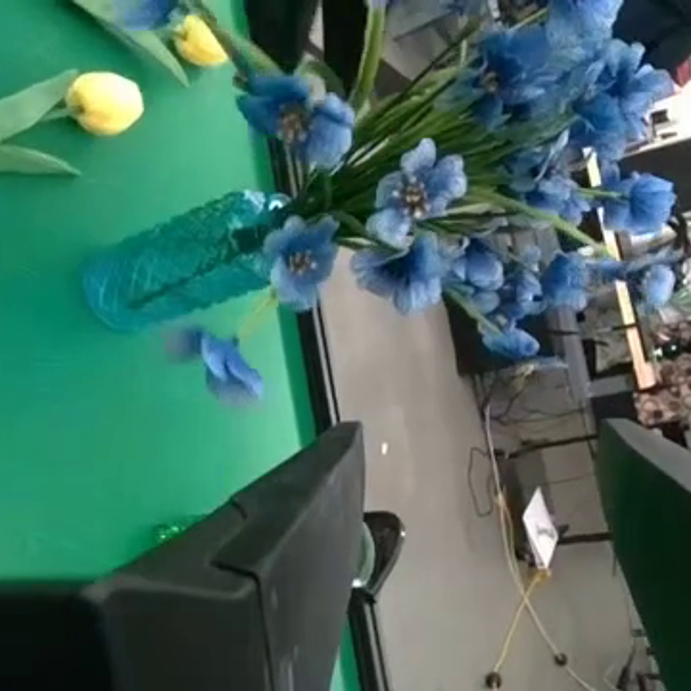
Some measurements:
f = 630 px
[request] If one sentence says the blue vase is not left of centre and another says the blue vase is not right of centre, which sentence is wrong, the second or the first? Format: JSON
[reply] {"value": "the first"}
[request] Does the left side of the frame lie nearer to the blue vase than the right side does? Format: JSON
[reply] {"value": "yes"}
